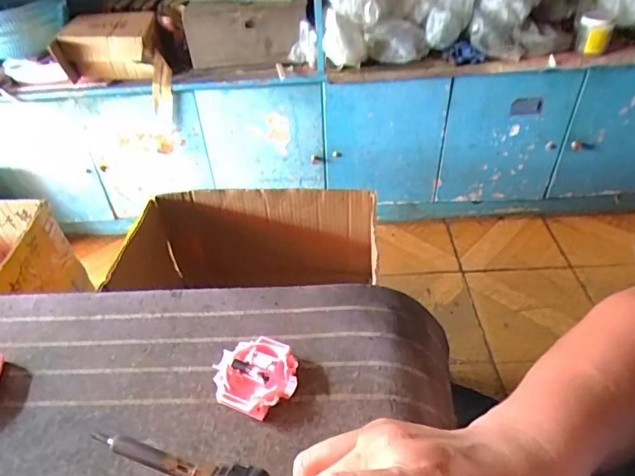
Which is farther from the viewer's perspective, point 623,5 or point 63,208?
point 63,208

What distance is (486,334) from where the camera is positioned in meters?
1.147

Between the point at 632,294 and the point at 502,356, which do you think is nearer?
the point at 632,294

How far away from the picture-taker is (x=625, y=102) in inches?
49.16

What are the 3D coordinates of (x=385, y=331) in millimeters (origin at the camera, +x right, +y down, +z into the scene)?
(50, 68, 338)

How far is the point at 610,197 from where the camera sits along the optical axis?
1442mm

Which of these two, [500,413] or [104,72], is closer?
[500,413]

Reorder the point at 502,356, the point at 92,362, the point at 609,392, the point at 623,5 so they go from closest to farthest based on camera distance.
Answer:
1. the point at 609,392
2. the point at 92,362
3. the point at 502,356
4. the point at 623,5

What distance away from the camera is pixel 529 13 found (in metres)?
1.222

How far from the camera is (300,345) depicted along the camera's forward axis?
331 mm

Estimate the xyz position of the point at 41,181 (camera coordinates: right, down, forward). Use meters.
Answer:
(-0.831, -0.171, 1.385)

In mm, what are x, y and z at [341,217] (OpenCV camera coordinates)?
(43, -37, 826)

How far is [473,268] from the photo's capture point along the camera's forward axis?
4.371 ft

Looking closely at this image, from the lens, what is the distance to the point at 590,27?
1.156m

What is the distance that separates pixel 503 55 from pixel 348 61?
40.2cm

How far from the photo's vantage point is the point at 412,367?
0.322 m

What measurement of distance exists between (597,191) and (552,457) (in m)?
1.434

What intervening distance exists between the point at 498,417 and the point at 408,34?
1135mm

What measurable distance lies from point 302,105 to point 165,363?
1005mm

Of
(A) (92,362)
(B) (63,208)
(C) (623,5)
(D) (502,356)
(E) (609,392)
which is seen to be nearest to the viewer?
(E) (609,392)

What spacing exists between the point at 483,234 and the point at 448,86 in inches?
18.69

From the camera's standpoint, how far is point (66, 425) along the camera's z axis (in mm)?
297

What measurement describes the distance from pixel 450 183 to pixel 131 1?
110.4cm
